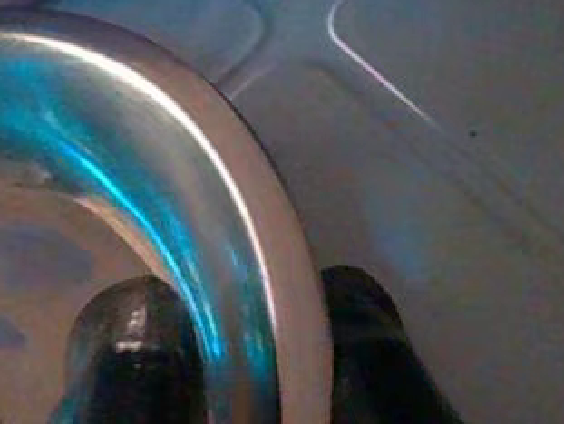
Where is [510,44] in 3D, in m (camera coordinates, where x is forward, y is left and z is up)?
(0.128, -0.036, 0.027)

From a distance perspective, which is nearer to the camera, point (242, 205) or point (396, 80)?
point (242, 205)

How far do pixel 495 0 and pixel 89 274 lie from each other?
8.4cm

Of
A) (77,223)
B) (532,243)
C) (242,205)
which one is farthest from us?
(77,223)

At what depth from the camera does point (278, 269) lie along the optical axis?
0.082 meters

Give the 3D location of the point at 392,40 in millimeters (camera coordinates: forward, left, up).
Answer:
(138, -19, 30)

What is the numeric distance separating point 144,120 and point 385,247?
1.63 inches

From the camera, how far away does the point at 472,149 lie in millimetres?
121

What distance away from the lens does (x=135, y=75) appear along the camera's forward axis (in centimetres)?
10.6

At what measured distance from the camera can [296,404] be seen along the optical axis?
72mm

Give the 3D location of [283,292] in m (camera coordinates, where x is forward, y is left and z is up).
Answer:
(0.080, 0.000, -0.009)

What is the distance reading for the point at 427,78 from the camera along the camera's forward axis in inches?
5.16

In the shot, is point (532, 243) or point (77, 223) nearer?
point (532, 243)

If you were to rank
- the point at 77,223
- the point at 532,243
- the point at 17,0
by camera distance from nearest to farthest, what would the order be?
the point at 532,243 → the point at 77,223 → the point at 17,0

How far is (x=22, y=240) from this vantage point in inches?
5.25

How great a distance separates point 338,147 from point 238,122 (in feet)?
0.116

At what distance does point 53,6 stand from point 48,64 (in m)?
0.069

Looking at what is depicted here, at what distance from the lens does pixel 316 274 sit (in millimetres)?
82

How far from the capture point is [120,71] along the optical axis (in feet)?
0.354

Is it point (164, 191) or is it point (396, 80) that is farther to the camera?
point (396, 80)

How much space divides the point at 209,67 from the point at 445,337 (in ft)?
0.246

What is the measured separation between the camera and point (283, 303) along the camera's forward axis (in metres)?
0.079
